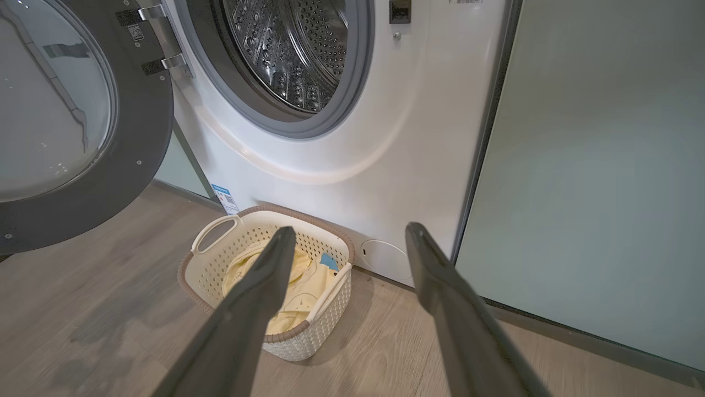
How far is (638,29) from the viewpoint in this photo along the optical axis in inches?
6.90

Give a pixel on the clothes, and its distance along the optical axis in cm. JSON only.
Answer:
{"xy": [308, 282], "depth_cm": 49.5}

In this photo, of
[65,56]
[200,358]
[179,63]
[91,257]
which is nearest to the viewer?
[200,358]

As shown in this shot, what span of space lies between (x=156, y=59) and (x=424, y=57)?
1.406 feet

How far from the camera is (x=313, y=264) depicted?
547 mm

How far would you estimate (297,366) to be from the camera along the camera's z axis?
458mm

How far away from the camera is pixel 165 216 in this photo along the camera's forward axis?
857 mm

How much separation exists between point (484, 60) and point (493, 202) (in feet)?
0.530

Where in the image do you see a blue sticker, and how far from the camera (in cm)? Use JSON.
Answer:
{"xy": [226, 199], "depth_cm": 69.6}

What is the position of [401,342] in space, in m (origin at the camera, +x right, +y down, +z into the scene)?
(0.089, 0.254, 0.475)

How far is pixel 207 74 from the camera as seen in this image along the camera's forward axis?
446 mm

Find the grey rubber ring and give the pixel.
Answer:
(298, 131)

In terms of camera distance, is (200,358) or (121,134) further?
(121,134)

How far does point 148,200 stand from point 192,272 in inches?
25.49

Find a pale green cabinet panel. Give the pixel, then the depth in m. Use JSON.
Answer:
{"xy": [594, 166], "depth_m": 0.244}

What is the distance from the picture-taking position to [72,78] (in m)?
0.378

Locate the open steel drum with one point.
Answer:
[292, 50]

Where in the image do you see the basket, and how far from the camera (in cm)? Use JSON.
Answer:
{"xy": [199, 269], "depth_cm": 49.2}

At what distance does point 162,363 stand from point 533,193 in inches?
26.35

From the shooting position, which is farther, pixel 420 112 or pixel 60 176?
pixel 60 176

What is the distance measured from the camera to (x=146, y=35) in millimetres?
402

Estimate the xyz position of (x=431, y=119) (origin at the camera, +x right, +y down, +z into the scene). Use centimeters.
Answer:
(8.7, -8.5, 29.2)

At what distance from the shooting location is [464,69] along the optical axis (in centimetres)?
24.6
